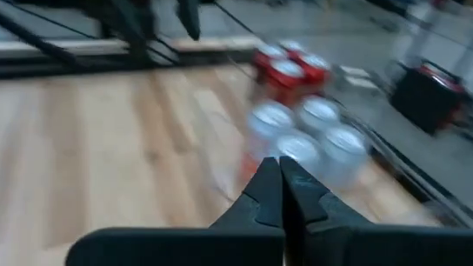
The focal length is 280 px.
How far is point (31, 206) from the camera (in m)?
0.356
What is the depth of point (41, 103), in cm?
51.9
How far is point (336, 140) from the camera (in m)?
0.365
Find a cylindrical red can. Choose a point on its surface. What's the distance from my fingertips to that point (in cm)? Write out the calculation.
Where the fingertips would meet: pixel (274, 171), depth ≈ 10.9 cm
Cylindrical red can: pixel (286, 72), depth ≈ 50.3 cm
Ahead = object depth - fingertip depth = 50.3 - 10.9 = 39.4 cm
Right of the fingertips ≈ 6.0 cm
Down from the fingertips ≈ -10.9 cm
Total distance = sqrt(ahead^2 + right^2 + down^2) = sqrt(39.4^2 + 6.0^2 + (-10.9)^2) = 41.3 cm
